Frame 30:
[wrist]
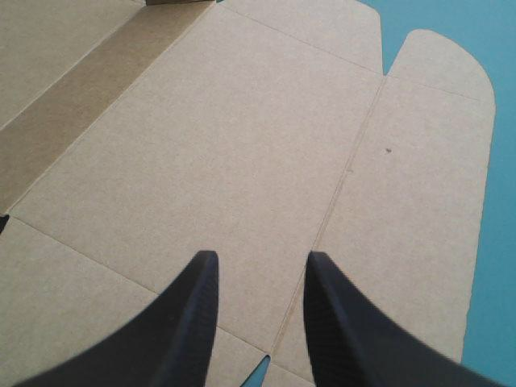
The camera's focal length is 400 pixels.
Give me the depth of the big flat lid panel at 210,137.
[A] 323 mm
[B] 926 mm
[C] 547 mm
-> A
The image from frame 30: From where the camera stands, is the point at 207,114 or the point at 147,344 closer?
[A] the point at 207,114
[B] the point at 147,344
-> B
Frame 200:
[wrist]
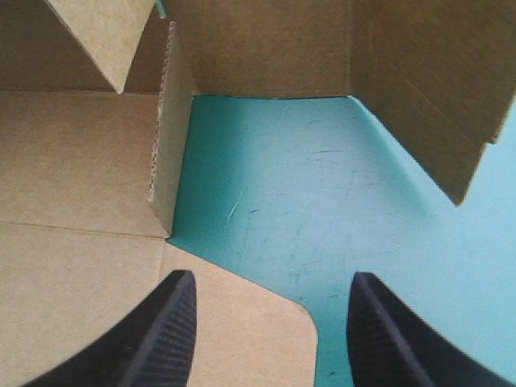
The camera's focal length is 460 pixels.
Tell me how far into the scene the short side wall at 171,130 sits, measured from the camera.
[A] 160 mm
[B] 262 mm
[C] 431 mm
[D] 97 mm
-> B
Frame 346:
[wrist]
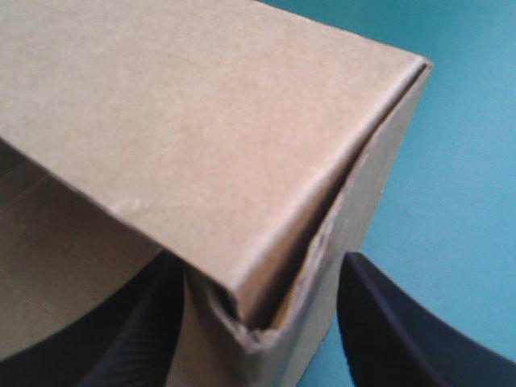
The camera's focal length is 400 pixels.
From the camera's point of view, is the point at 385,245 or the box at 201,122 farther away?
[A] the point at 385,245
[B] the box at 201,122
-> A
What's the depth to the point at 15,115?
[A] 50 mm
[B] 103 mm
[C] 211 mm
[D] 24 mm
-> B
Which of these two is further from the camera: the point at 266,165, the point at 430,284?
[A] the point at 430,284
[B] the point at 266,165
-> A
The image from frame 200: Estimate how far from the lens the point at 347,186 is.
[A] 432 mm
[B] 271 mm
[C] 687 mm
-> B
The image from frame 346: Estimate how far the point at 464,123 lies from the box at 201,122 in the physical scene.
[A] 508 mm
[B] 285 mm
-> B
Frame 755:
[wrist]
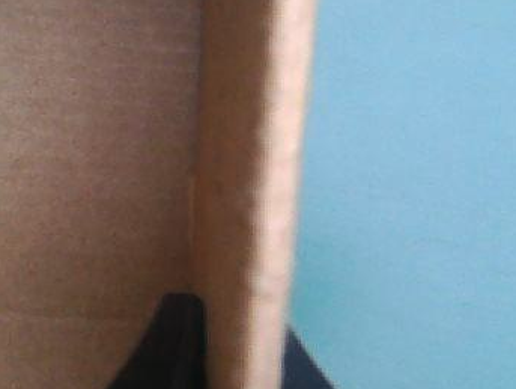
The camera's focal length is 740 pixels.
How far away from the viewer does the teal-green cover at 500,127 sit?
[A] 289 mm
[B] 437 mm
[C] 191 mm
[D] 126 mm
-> C
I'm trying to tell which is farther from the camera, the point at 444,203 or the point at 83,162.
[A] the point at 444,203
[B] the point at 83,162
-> A
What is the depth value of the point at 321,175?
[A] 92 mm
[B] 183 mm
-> B
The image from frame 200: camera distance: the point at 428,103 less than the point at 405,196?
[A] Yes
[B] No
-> A
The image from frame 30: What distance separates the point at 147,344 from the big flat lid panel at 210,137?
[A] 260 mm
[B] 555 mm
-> A
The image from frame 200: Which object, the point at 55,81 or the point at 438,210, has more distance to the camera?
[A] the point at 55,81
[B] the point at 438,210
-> A
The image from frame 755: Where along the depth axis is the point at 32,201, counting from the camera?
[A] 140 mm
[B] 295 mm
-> A
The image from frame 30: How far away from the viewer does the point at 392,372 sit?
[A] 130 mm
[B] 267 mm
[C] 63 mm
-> C
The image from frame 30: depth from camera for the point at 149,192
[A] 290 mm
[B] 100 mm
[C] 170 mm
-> A
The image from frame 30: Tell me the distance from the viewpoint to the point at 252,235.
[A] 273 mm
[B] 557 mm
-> A
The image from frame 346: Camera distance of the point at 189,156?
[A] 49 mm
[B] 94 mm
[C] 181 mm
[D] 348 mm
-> B
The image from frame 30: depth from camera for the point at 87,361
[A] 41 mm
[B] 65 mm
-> B
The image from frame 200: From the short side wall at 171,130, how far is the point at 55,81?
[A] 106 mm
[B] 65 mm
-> A
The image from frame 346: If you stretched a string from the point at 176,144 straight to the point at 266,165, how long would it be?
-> 23 mm.
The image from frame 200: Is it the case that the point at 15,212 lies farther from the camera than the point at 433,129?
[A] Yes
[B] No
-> A
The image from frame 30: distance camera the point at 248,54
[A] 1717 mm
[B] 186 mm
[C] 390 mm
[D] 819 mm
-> C
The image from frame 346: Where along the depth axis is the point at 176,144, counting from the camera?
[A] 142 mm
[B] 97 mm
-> B
